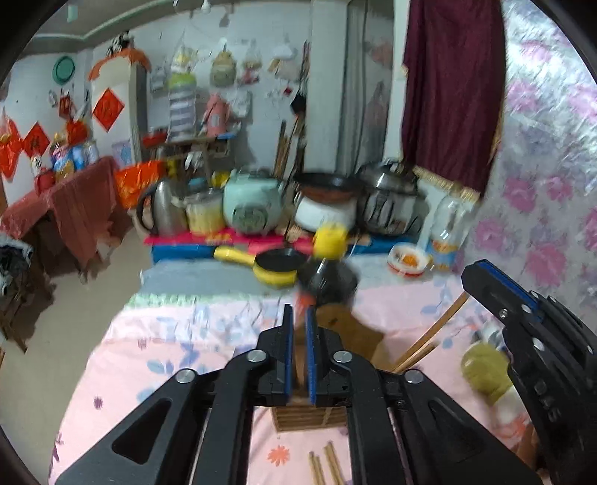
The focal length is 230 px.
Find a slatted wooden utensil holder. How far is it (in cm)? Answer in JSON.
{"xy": [309, 414], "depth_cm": 23.4}
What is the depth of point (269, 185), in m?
0.744
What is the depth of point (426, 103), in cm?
67.1
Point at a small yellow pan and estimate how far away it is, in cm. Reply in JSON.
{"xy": [275, 266], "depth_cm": 59.6}
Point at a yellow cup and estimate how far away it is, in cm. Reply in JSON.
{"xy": [328, 240], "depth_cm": 23.3}
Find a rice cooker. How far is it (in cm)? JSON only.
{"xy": [252, 203], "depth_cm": 72.6}
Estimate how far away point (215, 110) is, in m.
1.476
